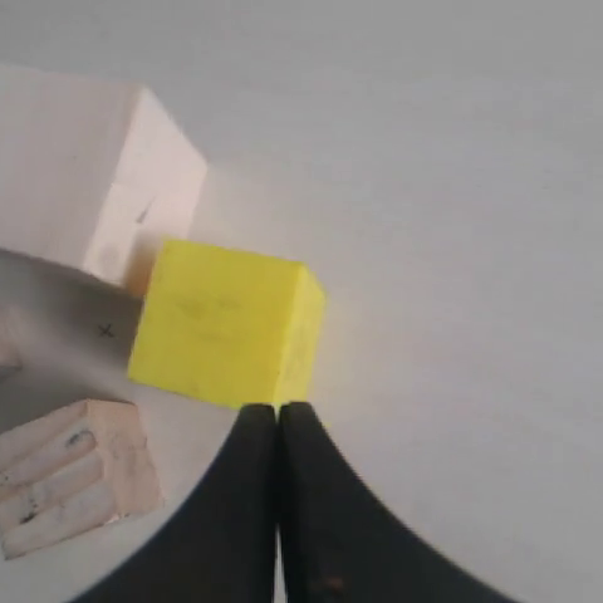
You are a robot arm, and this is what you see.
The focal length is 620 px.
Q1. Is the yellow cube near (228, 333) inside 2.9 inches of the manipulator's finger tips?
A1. Nope.

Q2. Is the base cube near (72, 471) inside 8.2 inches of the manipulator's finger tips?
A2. Yep.

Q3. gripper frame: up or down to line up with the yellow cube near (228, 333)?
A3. Down.

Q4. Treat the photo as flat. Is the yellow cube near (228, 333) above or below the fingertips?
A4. Above.

